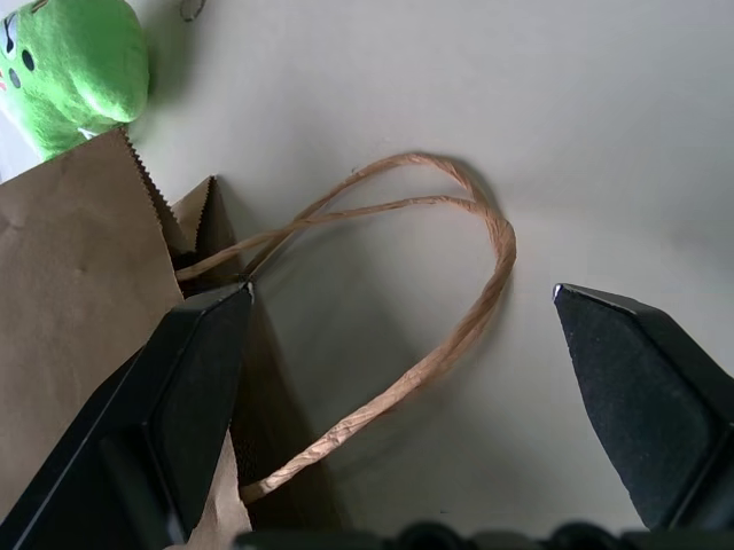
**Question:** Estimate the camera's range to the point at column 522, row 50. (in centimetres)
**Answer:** approx. 13.5 centimetres

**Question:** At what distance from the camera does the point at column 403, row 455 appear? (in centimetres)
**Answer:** approx. 13.5 centimetres

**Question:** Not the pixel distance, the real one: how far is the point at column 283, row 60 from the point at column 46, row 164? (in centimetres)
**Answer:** approx. 10.0 centimetres

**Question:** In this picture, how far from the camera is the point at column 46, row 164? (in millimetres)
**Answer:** approx. 163 millimetres

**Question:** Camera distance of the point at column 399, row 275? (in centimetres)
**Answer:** approx. 14.7 centimetres

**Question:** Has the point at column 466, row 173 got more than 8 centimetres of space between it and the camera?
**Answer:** yes

